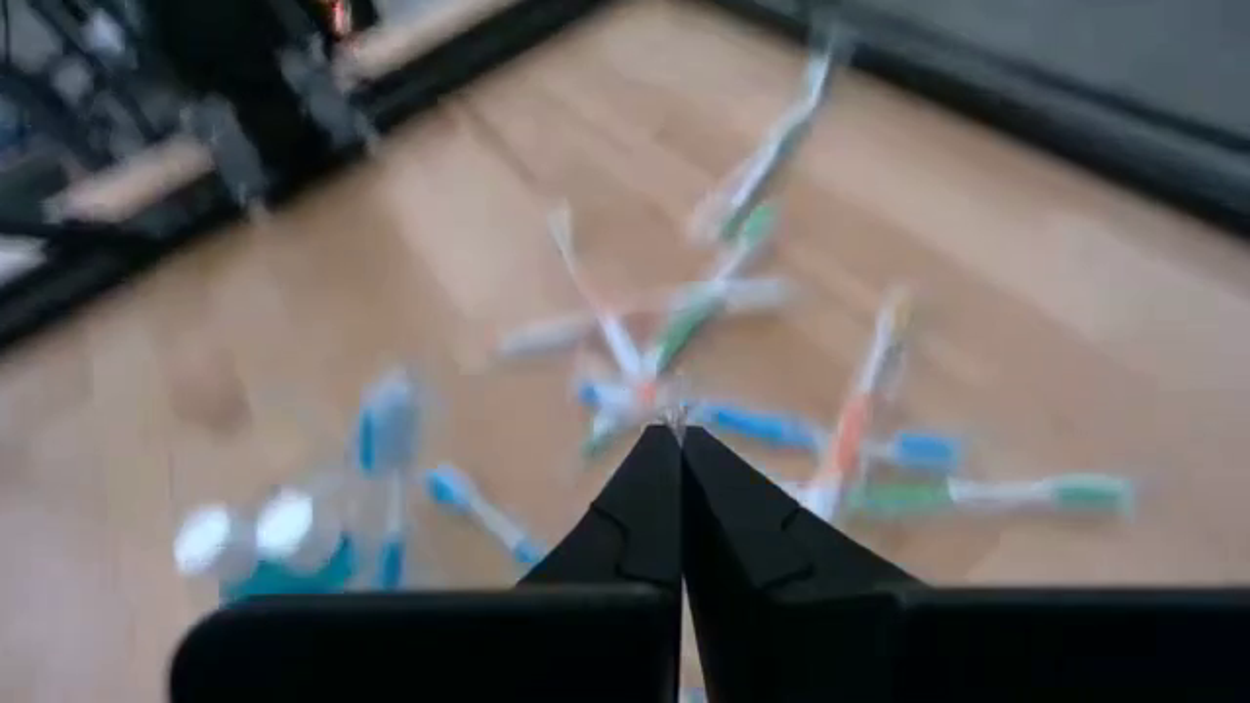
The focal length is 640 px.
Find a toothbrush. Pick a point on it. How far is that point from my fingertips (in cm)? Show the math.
Where the fingertips would meet: pixel (683, 454), depth ≈ 10.9 cm
Toothbrush: pixel (1079, 495), depth ≈ 26.8 cm
Ahead = object depth − fingertip depth = 26.8 − 10.9 = 15.9 cm
Right of the fingertips ≈ 18.5 cm
Down from the fingertips ≈ 4.5 cm
Straight-line distance = √(ahead² + right² + down²) = √(15.9² + 18.5² + 4.5²) = 24.8 cm
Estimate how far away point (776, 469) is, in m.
0.303
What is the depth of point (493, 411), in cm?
35.7
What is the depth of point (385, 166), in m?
0.521
